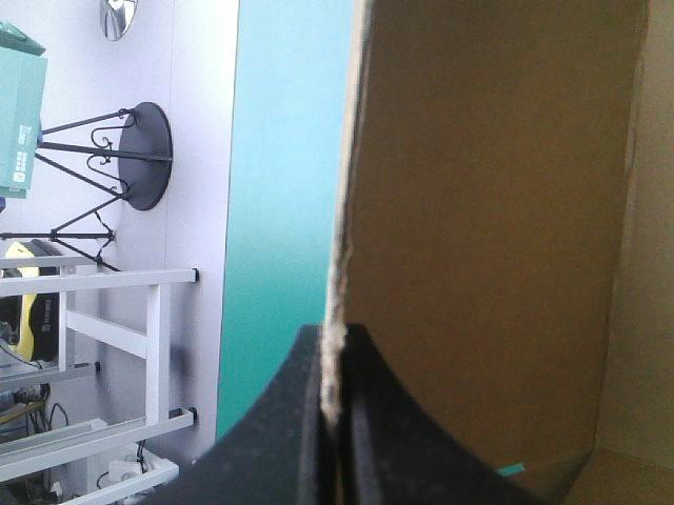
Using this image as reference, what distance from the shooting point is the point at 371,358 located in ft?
0.32

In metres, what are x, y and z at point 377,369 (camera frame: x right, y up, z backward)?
(0.008, -0.026, -0.094)

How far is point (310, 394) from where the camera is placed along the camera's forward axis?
0.09m

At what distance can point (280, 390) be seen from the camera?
0.285 feet

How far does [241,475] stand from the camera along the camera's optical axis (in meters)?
0.06

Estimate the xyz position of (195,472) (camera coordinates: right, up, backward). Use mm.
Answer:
(-17, -30, -64)

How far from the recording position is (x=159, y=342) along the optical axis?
101.24 inches

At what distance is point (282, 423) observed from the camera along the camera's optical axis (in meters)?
0.08

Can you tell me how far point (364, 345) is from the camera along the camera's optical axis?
0.340ft

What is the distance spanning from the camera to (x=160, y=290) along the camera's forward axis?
258.9 cm

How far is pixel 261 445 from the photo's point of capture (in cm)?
7.1
